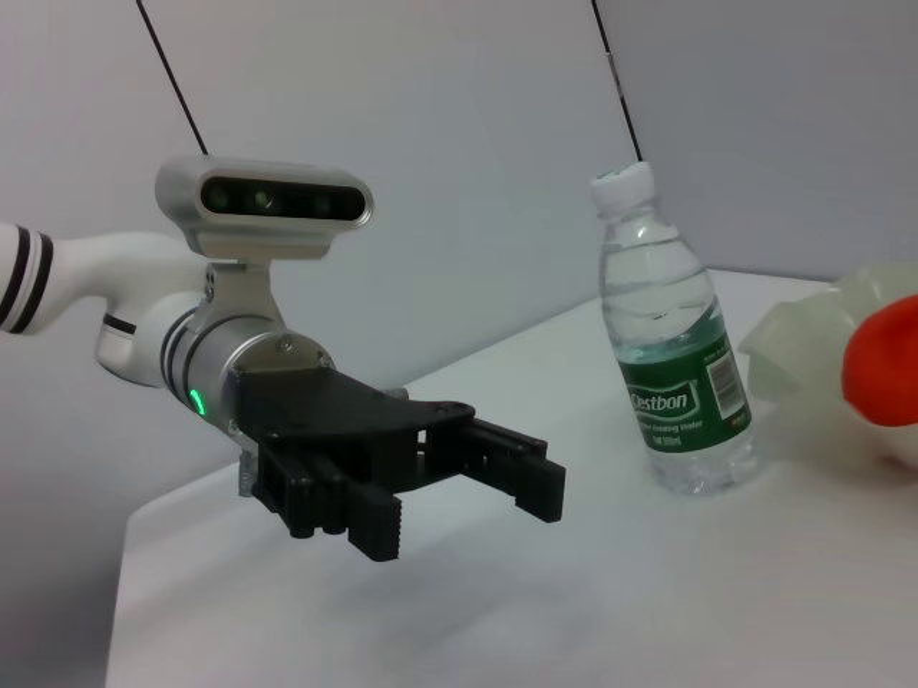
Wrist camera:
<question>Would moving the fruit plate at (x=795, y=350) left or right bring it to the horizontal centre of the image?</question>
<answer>left</answer>
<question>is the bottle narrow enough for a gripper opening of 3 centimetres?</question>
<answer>No</answer>
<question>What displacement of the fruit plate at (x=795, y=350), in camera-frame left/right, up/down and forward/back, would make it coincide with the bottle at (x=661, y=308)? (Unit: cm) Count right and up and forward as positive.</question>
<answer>[-9.3, +2.2, -7.0]</answer>
